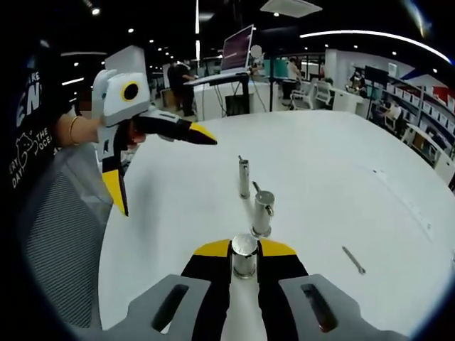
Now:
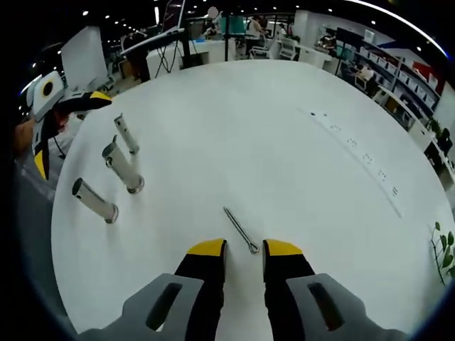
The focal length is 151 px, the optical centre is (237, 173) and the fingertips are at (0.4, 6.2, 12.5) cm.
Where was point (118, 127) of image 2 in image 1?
[242, 170]
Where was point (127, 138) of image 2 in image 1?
[245, 182]
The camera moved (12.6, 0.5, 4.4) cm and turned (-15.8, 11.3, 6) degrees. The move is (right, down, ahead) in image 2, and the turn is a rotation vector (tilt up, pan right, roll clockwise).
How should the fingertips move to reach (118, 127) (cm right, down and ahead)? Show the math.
Match in image 1: (242, 170)
Lens distortion: too large to triangulate
Estimated depth: about 14.7 cm
Right of the camera: about -15.8 cm
Down from the camera: about -6.1 cm
From the fingertips = (right, down, depth) - fingertips = (-15.8, -6.1, 14.7) - (0.4, 6.2, 12.5) = (-16.2, -12.3, 2.2) cm
Between the fingers? no
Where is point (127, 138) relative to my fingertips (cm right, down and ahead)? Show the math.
Match in image 1: (245, 182)
Lens distortion: too large to triangulate
Estimated depth: about 16.8 cm
Right of the camera: about -15.5 cm
Down from the camera: about -4.9 cm
From the fingertips = (right, down, depth) - fingertips = (-15.5, -4.9, 16.8) - (0.4, 6.2, 12.5) = (-15.9, -11.1, 4.3) cm
Between the fingers? no
